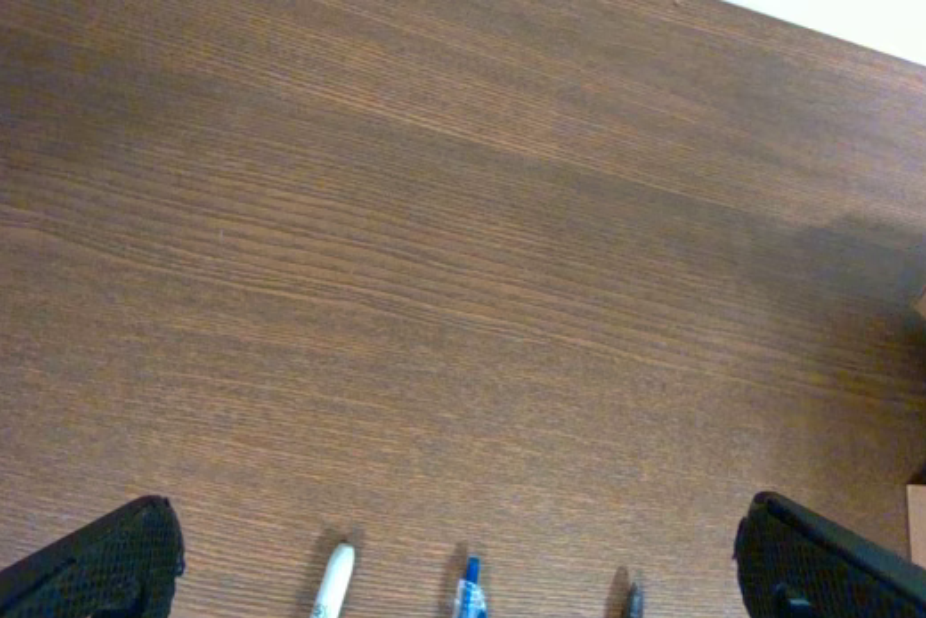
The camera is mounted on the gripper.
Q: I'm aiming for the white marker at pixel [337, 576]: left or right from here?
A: Left
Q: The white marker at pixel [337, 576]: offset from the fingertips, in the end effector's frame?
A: 56 mm to the left, 134 mm down and 103 mm forward
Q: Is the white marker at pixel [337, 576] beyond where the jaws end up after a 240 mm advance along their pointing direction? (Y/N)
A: N
